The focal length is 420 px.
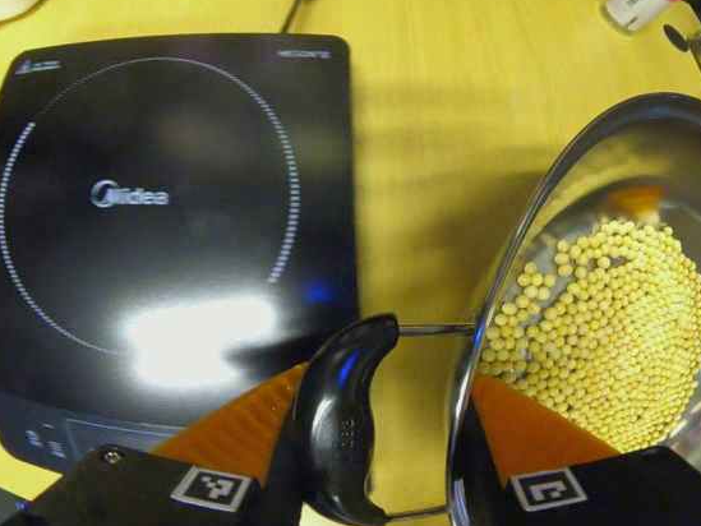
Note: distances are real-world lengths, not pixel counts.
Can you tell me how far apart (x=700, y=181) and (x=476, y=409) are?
0.182 metres

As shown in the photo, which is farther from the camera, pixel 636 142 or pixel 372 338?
pixel 636 142

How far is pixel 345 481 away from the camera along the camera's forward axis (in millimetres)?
101

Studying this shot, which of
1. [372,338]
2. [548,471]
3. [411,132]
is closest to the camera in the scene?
[548,471]

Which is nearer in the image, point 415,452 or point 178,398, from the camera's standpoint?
point 178,398

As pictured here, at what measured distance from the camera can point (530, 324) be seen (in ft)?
0.561

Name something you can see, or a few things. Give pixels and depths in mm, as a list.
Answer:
- table (447, 30): 297 mm
- cooktop (160, 221): 212 mm

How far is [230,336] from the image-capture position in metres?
0.212

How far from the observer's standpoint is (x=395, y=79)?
28.5 centimetres

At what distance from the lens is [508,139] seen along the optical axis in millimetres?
292

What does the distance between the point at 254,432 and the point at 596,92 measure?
41.4 cm

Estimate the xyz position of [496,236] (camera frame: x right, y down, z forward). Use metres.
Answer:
(0.106, -0.020, 0.283)

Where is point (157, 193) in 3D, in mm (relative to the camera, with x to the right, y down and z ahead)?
(-111, -41, 213)

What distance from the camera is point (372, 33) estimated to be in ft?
0.942

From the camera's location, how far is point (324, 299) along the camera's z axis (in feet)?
0.725

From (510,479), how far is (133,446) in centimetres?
21.6

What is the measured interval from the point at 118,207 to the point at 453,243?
0.220 m

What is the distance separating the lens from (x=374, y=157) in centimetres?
27.6
